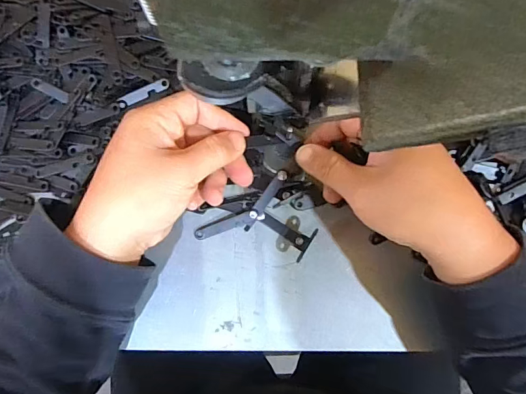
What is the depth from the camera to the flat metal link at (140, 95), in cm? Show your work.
Opposite edges: (119, 105), (169, 82)
Actual size parallel to the image plane ≈ 4.3 cm
Size in pixels = √((169 - 119)² + (105 - 82)²) = 55 px
Focal length ≈ 400 px
Depth = focal length × actual size / size in pixels = 400 × 4.3 / 55 = 31.3 cm
